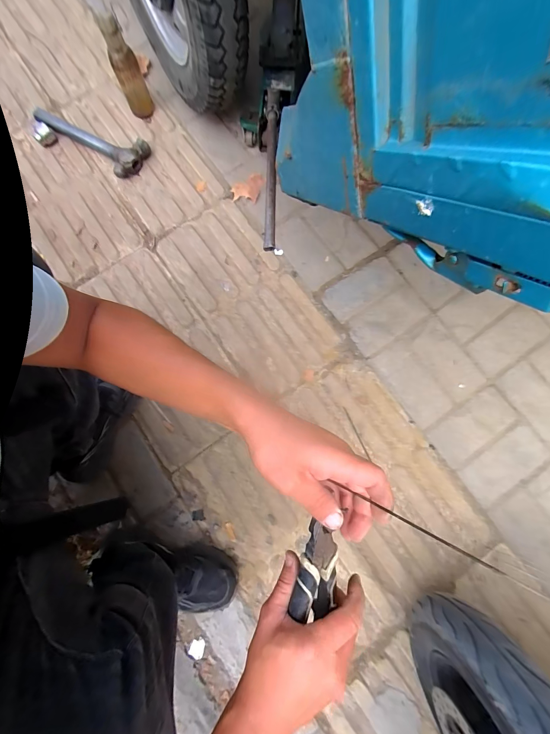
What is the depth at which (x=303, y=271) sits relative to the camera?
71.6 centimetres

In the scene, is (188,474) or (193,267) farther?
(193,267)

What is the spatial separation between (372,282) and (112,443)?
0.69 metres

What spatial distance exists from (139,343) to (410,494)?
1.987 ft

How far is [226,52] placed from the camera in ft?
1.75

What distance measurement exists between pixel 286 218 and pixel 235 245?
14.3 centimetres

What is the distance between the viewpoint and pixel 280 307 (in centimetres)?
69.9

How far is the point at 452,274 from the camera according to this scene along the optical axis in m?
0.29

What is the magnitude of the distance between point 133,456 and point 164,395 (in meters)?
0.41

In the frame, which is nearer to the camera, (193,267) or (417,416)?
(417,416)

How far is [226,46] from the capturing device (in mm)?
521

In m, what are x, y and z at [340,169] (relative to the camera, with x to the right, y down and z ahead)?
(0.073, -0.219, 0.331)

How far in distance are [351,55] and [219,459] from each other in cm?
63.1

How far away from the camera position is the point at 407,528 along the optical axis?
615 mm

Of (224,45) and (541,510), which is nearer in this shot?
(224,45)

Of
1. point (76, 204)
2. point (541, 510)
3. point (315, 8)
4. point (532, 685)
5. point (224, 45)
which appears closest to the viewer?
point (315, 8)

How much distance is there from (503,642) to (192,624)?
1.685ft

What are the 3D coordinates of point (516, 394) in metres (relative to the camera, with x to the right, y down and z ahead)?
(0.529, 0.061, 0.650)

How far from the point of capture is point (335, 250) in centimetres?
70.8

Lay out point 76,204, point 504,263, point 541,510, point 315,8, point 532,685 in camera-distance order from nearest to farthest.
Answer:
1. point 504,263
2. point 315,8
3. point 532,685
4. point 541,510
5. point 76,204

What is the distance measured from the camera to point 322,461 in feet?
0.76

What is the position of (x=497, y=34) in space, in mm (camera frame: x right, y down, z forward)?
(129, -193, 173)

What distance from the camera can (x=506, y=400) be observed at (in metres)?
0.65
